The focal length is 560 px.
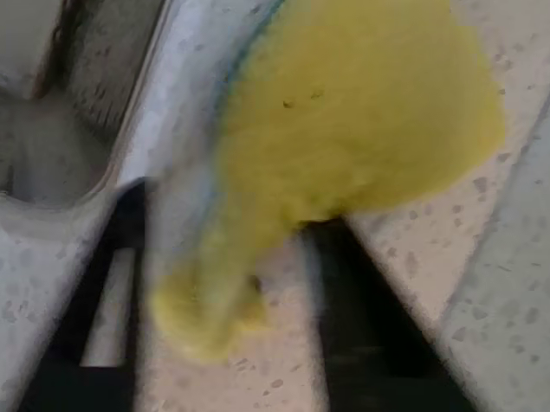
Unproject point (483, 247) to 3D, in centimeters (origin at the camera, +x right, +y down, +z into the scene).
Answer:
(5.8, 1.2, 16.9)

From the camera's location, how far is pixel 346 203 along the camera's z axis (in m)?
0.133

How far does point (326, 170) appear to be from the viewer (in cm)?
12.9

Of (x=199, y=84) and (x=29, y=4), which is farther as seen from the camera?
(x=29, y=4)

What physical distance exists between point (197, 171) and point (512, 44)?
9.2 cm

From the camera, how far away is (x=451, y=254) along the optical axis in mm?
166

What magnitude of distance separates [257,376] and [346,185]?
5.7 centimetres

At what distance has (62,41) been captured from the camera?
0.314 m

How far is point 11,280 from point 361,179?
0.084 meters

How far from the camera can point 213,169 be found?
129 mm

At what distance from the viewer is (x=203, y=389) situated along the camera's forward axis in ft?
0.473

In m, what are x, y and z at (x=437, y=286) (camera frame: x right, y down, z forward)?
(0.045, 0.023, 0.166)

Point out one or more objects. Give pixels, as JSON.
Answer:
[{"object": "yellow sponge", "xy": [346, 114]}]

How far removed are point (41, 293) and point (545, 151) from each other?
14.0cm

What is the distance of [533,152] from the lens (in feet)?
0.555

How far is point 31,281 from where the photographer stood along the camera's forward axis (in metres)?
0.120

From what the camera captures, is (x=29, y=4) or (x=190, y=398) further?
(x=29, y=4)
